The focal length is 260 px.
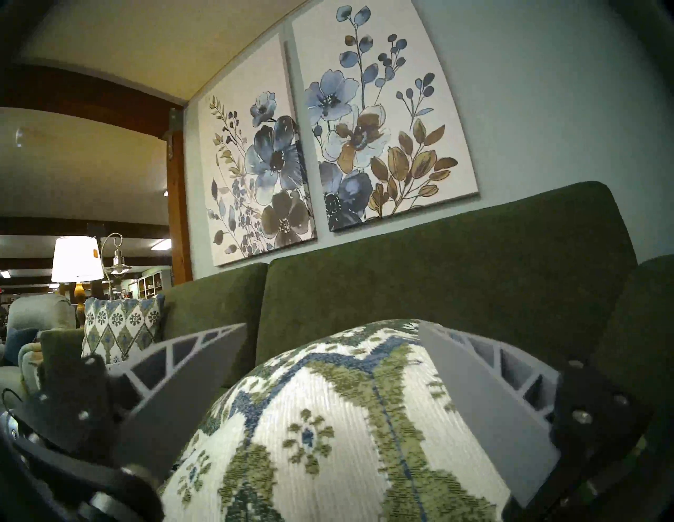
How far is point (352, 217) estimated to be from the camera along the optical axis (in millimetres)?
1082

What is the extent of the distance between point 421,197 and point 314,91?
0.746 meters

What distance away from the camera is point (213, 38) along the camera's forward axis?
4.422 ft

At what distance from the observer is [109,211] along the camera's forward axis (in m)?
3.480

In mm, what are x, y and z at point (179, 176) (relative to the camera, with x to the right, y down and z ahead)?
(-1168, -626, 1836)

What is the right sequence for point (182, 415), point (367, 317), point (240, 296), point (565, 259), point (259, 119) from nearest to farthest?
point (182, 415), point (565, 259), point (367, 317), point (240, 296), point (259, 119)

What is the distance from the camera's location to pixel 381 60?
0.975 metres

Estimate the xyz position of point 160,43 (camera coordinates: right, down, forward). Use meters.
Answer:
(-1.077, -1.357, 1.262)

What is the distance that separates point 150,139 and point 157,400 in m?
2.968

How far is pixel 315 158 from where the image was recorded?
46.87 inches

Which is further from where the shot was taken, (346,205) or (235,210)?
(235,210)

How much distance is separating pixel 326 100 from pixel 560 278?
3.734ft

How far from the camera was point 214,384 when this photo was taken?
0.087m

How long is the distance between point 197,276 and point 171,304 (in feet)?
2.178

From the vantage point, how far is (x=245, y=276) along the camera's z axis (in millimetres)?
953

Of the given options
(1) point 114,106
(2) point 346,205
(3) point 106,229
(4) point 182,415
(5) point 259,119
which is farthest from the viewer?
(3) point 106,229

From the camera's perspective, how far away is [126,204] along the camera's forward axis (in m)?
3.401

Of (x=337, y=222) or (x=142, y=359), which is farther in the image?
(x=337, y=222)

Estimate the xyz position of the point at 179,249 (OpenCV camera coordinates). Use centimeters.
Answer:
(-111.7, -6.7, 179.0)

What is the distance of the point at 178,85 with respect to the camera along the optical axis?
65.77 inches

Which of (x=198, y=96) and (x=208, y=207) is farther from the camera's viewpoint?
(x=198, y=96)

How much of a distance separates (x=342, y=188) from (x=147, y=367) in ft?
3.575

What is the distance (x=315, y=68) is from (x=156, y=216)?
4.177 metres
